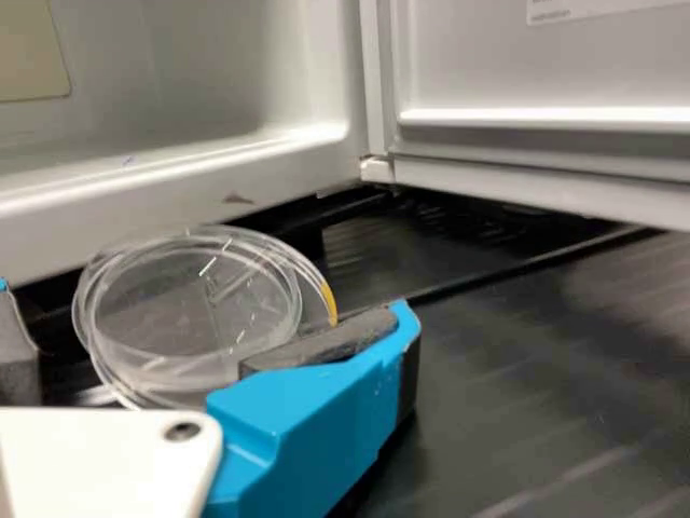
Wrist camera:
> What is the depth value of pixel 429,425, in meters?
0.158m
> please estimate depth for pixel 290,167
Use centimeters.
30.5cm
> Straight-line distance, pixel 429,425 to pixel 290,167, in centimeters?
19.3cm
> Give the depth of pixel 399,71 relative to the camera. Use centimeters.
29.2cm
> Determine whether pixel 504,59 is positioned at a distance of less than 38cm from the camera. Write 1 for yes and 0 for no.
1
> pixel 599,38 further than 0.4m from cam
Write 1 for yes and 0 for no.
0
